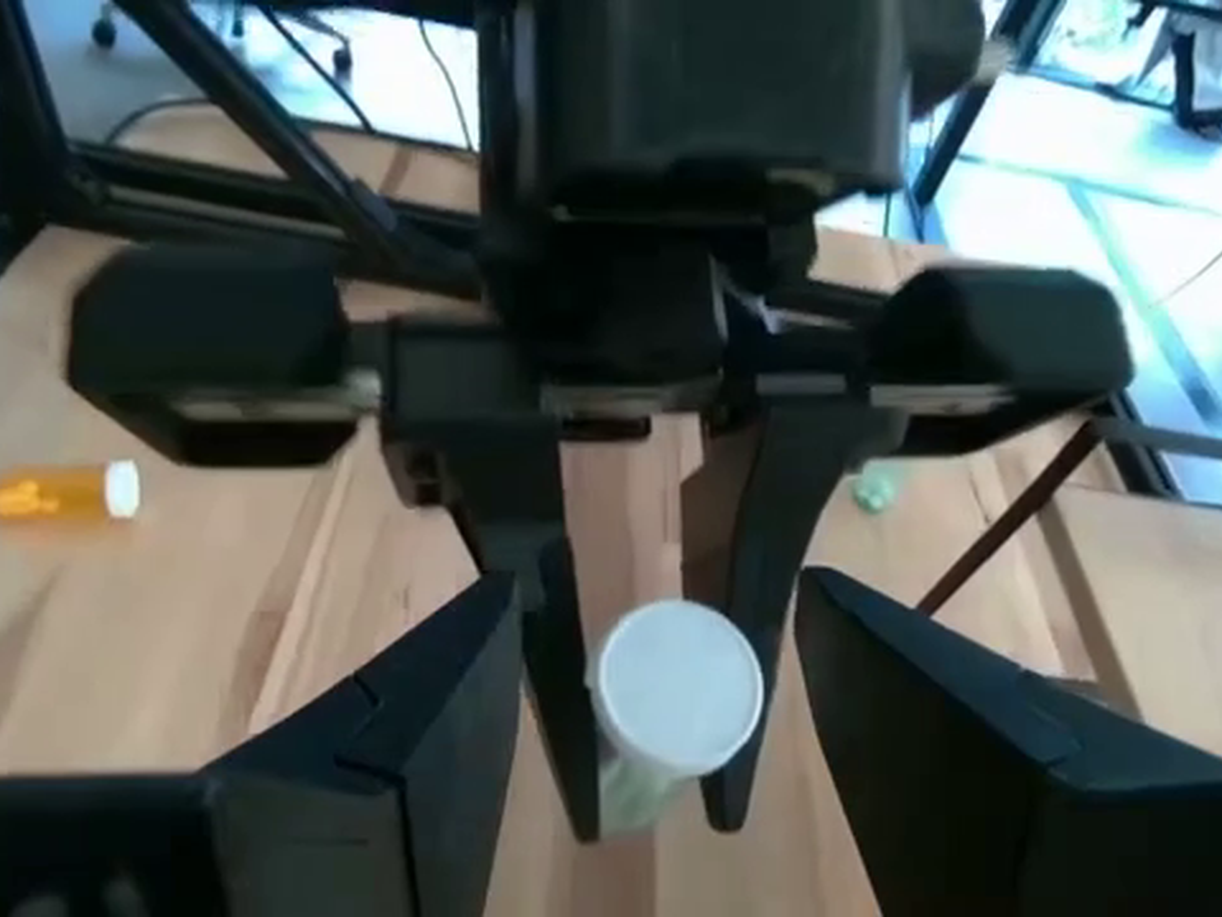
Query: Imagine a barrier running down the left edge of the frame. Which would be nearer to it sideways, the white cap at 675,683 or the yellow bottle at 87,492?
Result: the yellow bottle
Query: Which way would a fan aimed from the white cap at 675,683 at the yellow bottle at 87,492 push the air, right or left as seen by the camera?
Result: left
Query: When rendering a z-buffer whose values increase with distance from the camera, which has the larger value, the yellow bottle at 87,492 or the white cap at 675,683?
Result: the yellow bottle
